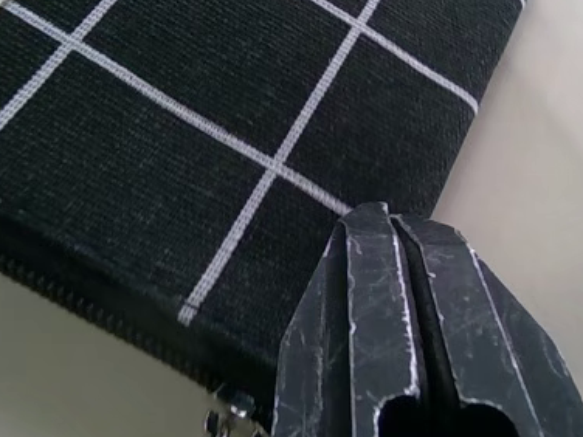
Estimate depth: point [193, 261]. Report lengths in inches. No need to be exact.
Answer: 4
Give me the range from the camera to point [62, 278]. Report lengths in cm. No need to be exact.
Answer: 9
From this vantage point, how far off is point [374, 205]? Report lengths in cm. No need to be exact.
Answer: 10
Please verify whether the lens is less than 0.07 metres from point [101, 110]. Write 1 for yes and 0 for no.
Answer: 0
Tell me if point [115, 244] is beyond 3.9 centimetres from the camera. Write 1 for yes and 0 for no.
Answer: 1
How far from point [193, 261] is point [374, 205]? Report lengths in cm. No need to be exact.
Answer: 3
